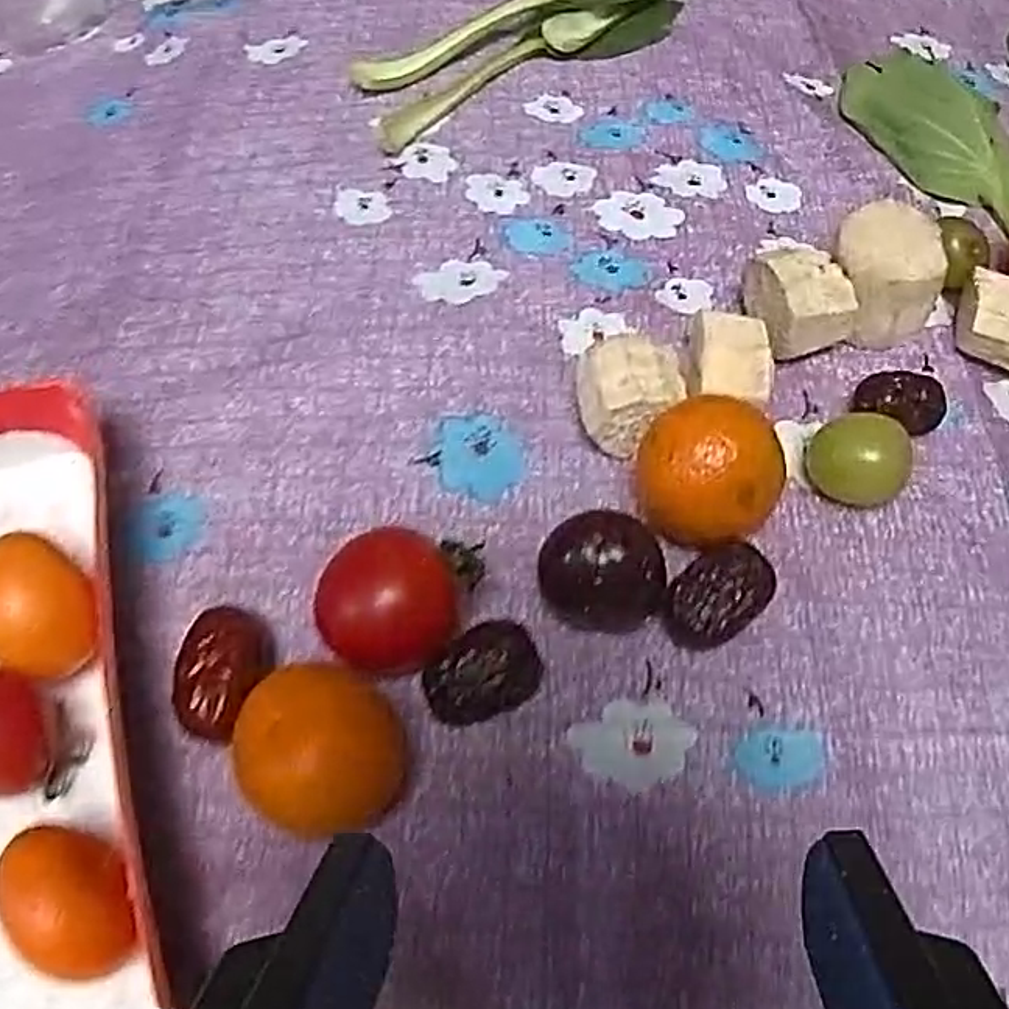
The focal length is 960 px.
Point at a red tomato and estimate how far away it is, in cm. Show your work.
Position in the image: (390, 603)
Edges: (386, 528), (386, 673)
Size in the image = 673 - 528 = 145 px
Real size: about 3.1 cm
Depth = focal length * real size / size in the image = 960 * 3.1 / 145 = 20.5 cm
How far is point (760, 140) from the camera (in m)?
0.31
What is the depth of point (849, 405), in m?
0.25
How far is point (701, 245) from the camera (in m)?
0.28
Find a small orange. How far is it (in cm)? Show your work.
Position in the image: (709, 461)
Edges: (635, 488), (780, 452)
Size in the image = sqrt((780 - 635)^2 + (488 - 452)^2) = 149 px
Real size: about 3.4 cm
Depth = focal length * real size / size in the image = 960 * 3.4 / 149 = 21.9 cm
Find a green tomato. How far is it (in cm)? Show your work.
Position in the image: (857, 461)
Edges: (857, 411), (857, 506)
Size in the image = 506 - 411 = 95 px
Real size: about 2.4 cm
Depth = focal length * real size / size in the image = 960 * 2.4 / 95 = 24.3 cm
